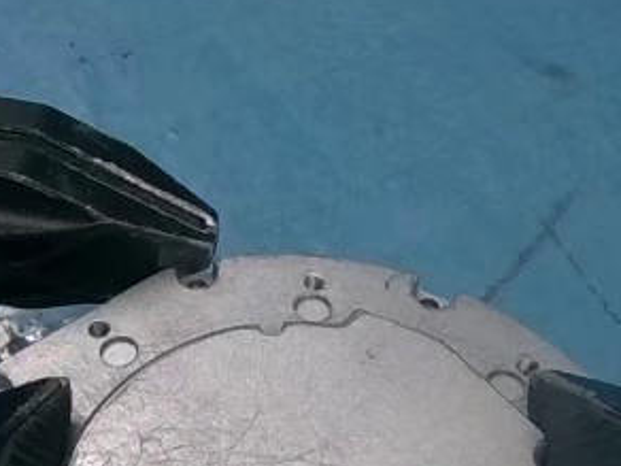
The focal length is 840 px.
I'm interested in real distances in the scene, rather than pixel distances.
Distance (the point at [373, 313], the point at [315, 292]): 9 mm.
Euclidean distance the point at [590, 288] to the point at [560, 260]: 9 mm.
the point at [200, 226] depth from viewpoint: 125 mm.
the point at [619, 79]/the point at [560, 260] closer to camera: The point at [560, 260].
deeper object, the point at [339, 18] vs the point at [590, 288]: The point at [339, 18].
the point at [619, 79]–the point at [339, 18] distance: 73 mm.
